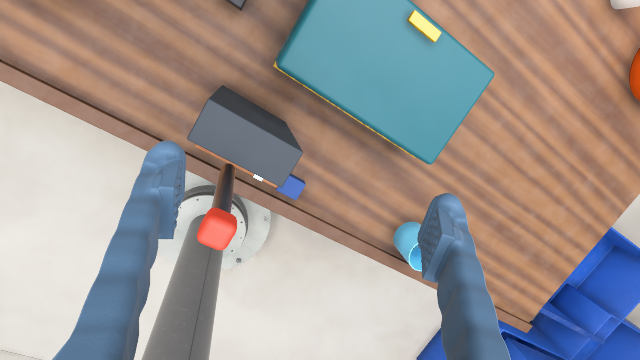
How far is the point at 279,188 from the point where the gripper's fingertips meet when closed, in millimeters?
529

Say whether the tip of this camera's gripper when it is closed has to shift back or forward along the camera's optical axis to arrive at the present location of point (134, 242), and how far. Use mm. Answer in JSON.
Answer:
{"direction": "back", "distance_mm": 75}

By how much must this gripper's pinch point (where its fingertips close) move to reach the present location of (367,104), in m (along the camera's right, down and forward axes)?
(0.087, -0.136, 0.395)

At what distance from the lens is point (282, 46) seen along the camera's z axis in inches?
24.02

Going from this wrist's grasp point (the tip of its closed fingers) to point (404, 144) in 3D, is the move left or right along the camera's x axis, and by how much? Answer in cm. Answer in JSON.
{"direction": "right", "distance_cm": 15.9}

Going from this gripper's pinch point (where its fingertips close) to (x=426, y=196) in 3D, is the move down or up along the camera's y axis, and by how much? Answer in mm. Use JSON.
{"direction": "down", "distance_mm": 32}

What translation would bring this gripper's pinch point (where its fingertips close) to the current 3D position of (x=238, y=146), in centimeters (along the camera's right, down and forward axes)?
(-10.1, -5.1, 26.4)

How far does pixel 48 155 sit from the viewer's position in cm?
132.2

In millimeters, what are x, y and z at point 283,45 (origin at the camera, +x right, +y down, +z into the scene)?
(-65, -240, 600)

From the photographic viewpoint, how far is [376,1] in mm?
520

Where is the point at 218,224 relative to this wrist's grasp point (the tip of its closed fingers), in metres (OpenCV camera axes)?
(-0.090, 0.034, 0.140)

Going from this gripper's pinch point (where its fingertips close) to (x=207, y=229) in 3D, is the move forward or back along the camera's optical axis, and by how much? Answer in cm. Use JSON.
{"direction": "forward", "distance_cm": 13.9}

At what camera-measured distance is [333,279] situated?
179.1 centimetres

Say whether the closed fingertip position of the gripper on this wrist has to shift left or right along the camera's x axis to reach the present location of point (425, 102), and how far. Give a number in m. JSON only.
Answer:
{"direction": "right", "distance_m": 0.191}

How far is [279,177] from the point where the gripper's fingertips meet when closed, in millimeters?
294

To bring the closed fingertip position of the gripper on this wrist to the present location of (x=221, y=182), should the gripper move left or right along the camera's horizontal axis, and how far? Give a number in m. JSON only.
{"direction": "left", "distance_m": 0.120}

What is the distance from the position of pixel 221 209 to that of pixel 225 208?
1.8cm

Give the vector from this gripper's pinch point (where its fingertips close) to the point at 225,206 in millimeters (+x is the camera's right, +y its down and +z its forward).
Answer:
(-96, 21, 186)

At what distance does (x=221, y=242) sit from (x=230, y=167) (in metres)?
0.189
